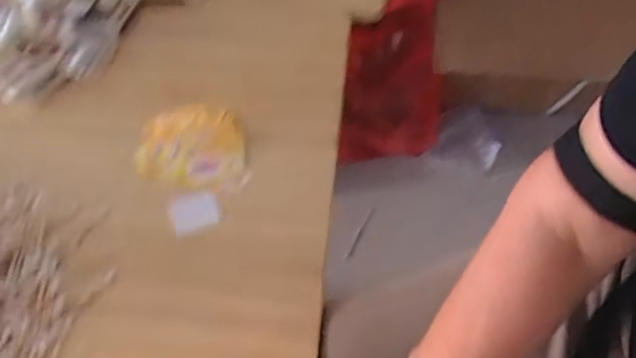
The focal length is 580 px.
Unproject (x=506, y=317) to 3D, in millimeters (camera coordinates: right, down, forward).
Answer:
(111, 81, 341)

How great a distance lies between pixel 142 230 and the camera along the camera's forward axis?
1.737 ft

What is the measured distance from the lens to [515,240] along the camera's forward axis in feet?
1.130

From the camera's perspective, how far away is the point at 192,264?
19.67 inches

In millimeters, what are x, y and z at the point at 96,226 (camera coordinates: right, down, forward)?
(-203, 44, 537)

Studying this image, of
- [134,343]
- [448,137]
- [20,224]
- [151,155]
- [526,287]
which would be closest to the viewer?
[526,287]

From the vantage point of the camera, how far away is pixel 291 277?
0.491 m

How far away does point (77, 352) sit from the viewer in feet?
1.469

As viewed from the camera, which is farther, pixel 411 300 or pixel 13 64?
pixel 13 64

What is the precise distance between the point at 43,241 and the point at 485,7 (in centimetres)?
90.0

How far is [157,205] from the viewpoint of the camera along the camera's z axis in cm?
54.8

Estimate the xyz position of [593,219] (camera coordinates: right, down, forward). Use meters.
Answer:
(0.157, 0.023, 0.332)

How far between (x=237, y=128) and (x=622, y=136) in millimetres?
385

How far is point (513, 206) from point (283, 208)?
239 millimetres

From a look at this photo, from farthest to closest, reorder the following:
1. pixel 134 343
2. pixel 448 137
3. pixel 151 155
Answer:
1. pixel 448 137
2. pixel 151 155
3. pixel 134 343

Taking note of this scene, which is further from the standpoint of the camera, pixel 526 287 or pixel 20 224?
pixel 20 224

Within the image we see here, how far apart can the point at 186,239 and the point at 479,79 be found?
2.788 ft

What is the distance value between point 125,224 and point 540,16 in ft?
3.142

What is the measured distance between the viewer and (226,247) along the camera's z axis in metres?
0.513

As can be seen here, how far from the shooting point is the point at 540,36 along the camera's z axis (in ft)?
3.914

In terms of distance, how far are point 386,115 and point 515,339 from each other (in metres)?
0.961

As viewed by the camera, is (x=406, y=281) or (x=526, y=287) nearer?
(x=526, y=287)

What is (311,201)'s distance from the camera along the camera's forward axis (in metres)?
0.545
